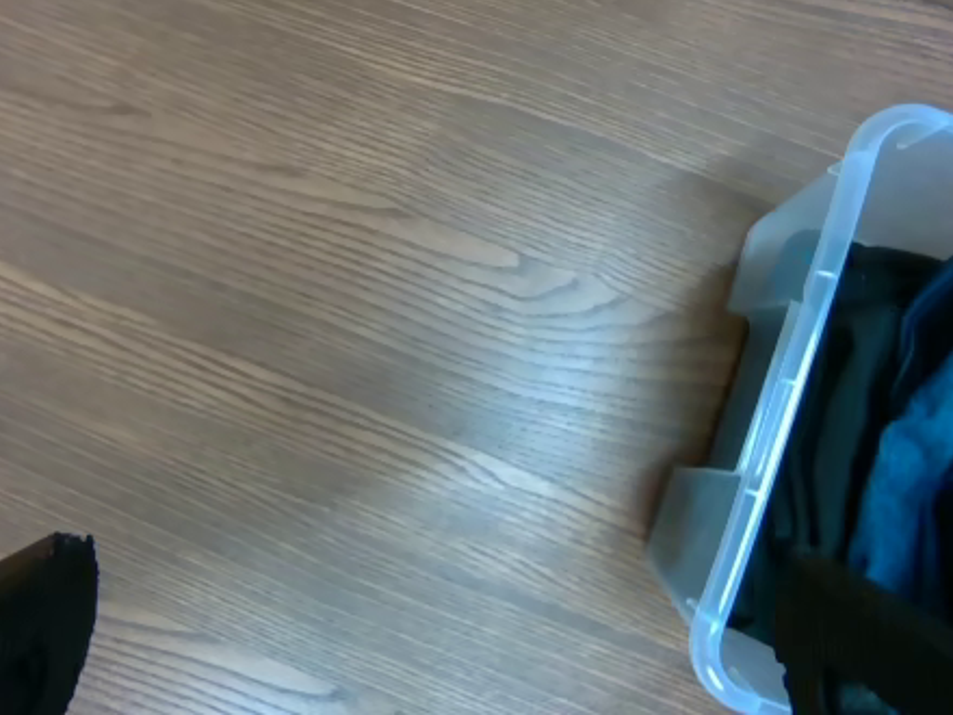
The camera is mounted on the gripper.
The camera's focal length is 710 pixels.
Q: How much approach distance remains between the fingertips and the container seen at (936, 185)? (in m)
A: 0.276m.
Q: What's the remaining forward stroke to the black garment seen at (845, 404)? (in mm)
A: 204mm.
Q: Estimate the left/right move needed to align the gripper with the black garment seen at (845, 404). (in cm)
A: Right: 19.0cm.
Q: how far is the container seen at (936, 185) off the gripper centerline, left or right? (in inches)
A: Right: 9.9in.
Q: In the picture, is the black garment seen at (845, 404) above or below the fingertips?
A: Above.
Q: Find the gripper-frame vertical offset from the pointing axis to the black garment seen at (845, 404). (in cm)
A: Down: 10.1cm.
